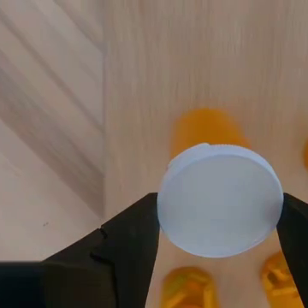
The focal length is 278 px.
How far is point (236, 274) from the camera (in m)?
0.195
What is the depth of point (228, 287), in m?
0.197
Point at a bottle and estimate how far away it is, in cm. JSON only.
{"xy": [218, 196], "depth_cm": 9.0}
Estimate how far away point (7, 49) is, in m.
0.186
